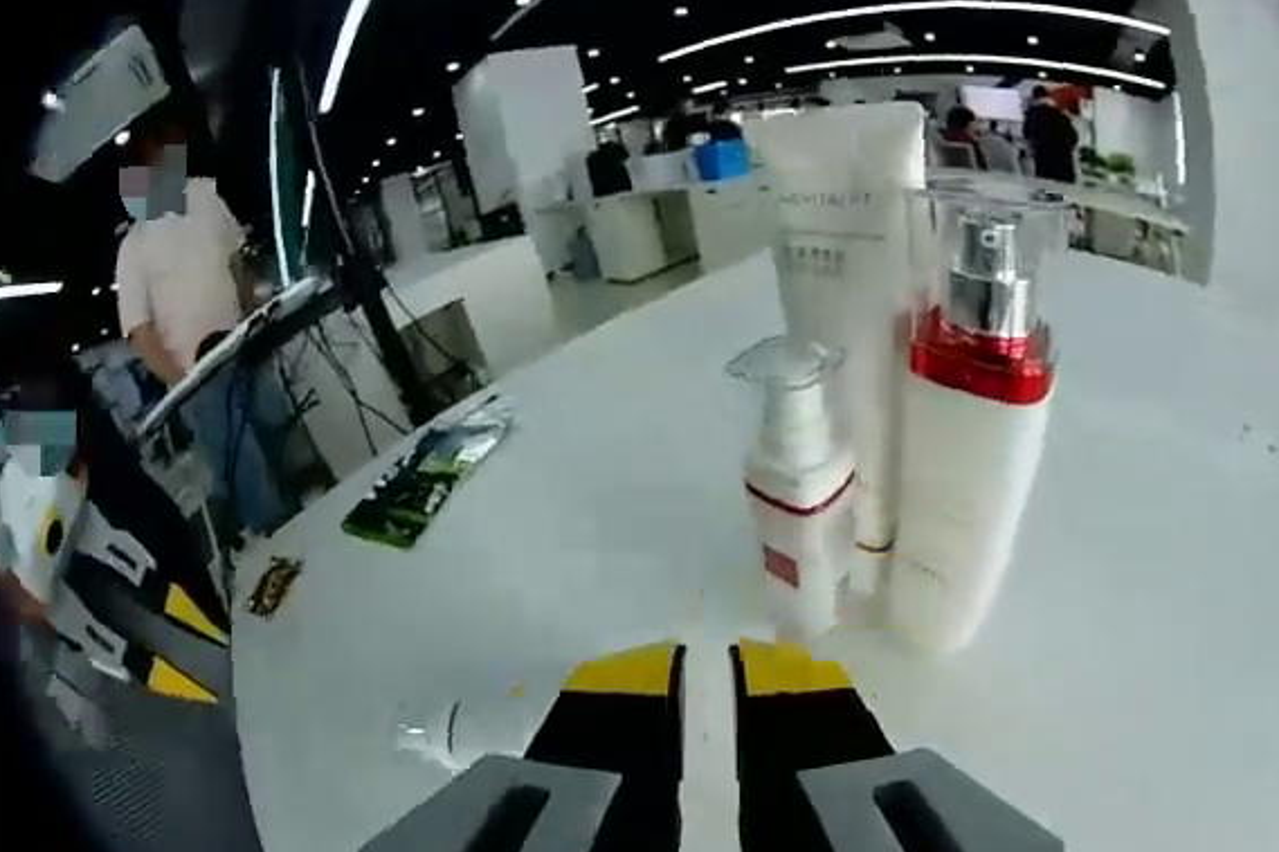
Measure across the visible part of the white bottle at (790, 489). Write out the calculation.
True size ~ 3.3 cm
Endpoints: (749, 495), (854, 480)
Size in the image = sqrt((854 - 749)**2 + (495 - 480)**2) = 106 px
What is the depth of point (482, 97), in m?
3.38
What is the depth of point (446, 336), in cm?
184.1
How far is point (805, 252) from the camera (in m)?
0.13
